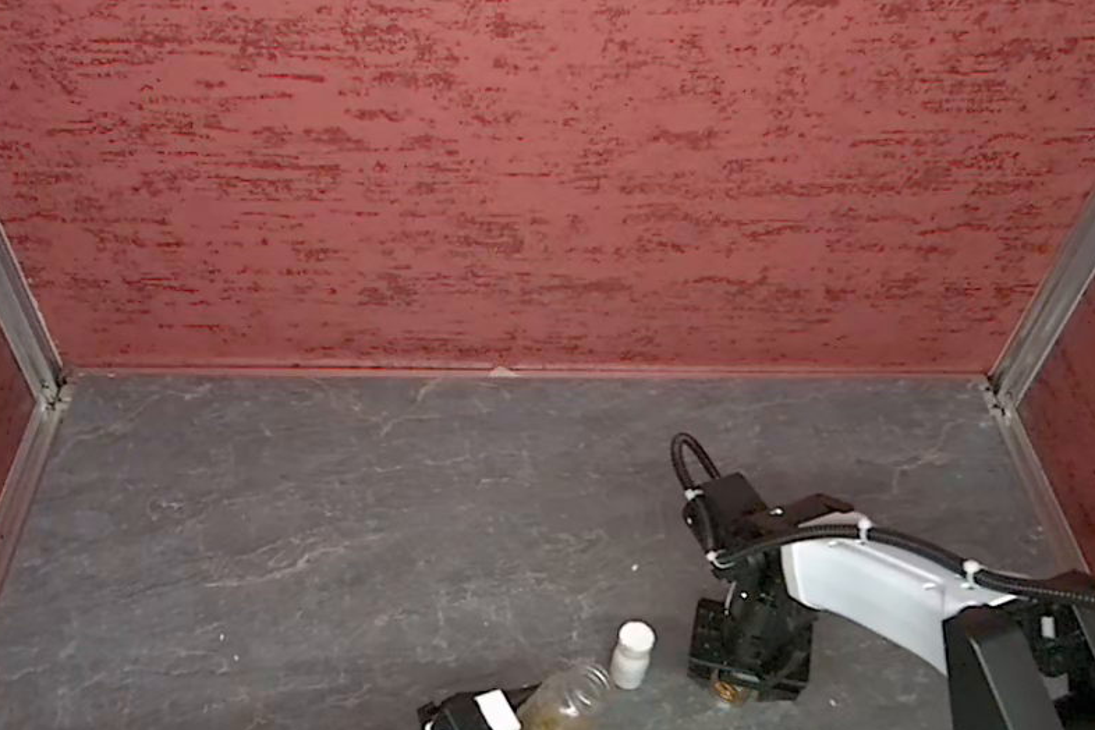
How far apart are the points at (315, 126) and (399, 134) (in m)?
0.084
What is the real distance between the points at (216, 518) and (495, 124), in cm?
51.4
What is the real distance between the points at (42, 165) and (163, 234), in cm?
13.7
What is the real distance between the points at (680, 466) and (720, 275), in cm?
36.6
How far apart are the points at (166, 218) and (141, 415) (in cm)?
24.3
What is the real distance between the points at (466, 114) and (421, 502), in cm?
41.2
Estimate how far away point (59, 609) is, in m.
1.040
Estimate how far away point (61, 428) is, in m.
1.215
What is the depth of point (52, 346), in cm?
124.9
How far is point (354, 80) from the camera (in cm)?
96.5
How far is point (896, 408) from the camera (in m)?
1.212
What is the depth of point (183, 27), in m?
0.929
